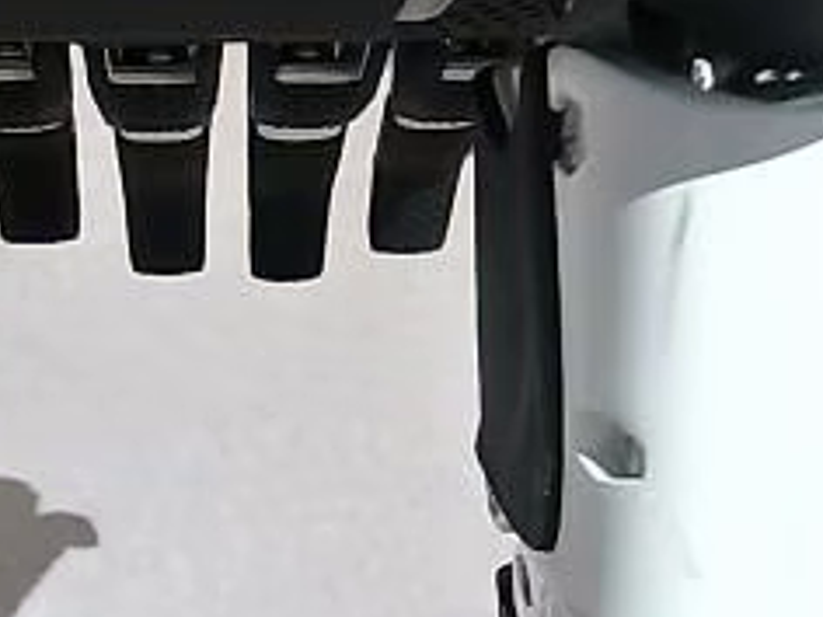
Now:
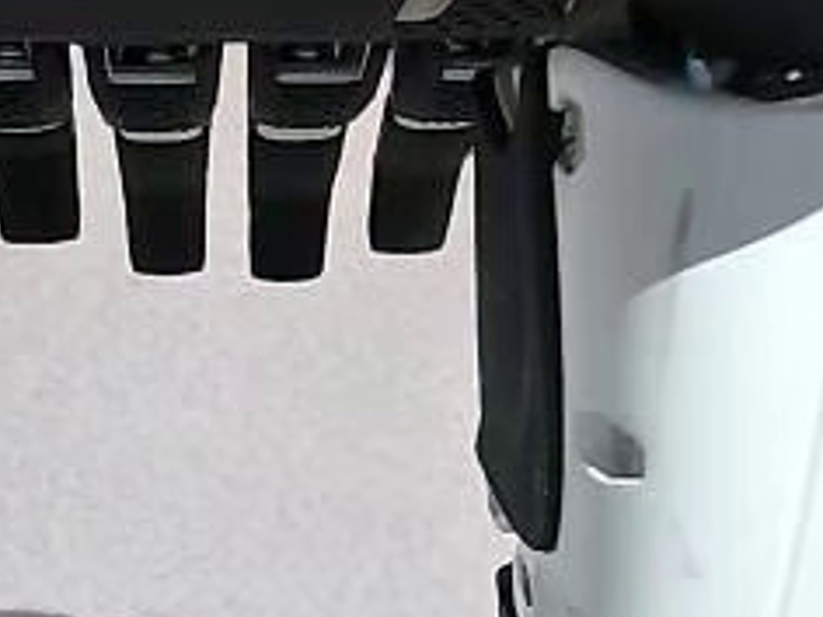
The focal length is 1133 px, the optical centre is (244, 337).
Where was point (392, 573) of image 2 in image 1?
[201, 460]
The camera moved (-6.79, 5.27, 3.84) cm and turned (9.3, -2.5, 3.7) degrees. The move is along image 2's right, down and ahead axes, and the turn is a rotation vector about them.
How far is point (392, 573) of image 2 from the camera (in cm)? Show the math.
In image 1: (201, 460)
Lens distortion: small
With the camera's turn undone = (201, 460) rotated by (-9.3, 2.5, -3.7) degrees = (264, 652)
Shift in x = 264 - 392 = -128 px
Pixels from centre = 264 - 244 = 20 px
Depth = (focal length * move right - pixels from centre * move ahead) / shift = (1133 * (-6.79) - 20 * 3.84) / (-128) = (-7693.07 - 76.8) / (-128) = -7769.87 / (-128) = 60.7 cm
